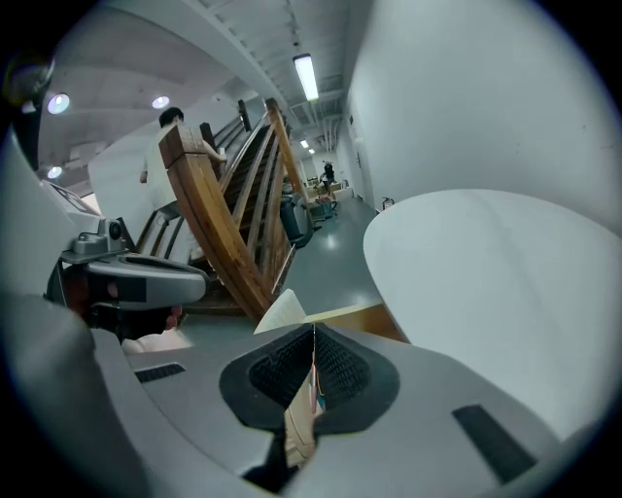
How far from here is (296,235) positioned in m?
2.08

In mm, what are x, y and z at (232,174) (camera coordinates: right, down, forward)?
(-538, -496, 823)

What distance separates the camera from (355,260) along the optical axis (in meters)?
1.56

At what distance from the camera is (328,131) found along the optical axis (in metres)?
3.49

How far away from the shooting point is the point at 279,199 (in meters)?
1.82

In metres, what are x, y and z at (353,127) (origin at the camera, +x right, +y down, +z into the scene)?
(0.754, -2.450, 2.387)

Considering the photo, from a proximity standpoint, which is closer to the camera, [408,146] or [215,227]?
[215,227]

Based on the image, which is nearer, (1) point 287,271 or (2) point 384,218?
(2) point 384,218

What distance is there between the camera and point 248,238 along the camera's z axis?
996 mm

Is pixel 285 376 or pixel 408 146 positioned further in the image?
pixel 408 146

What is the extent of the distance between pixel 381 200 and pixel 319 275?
1525 mm

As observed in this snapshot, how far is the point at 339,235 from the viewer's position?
2214 millimetres

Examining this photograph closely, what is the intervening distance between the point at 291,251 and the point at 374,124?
1.93m

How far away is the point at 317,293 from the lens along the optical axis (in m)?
1.29

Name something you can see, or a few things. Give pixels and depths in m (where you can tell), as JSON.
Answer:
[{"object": "person", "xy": [161, 175]}, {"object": "wooden structure", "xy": [224, 225], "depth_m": 0.662}]

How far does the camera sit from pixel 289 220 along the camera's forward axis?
1.94 meters

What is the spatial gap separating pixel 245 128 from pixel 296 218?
368.1cm

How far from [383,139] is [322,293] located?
1768 millimetres
